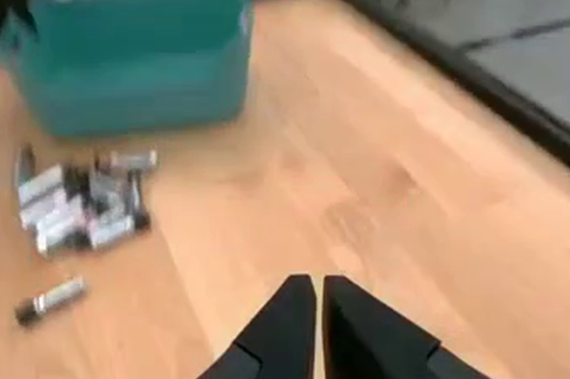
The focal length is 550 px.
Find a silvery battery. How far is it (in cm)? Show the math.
Location: (46, 181)
Opposite edges: (19, 196), (64, 171)
Apparent size = sqrt((64 - 19)^2 + (196 - 171)^2) = 51 px
Real size: about 3.7 cm
Depth = focal length * real size / apparent size = 550 * 3.7 / 51 = 39.9 cm
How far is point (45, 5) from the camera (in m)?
0.513
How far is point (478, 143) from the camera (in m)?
0.446
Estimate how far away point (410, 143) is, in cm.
44.9
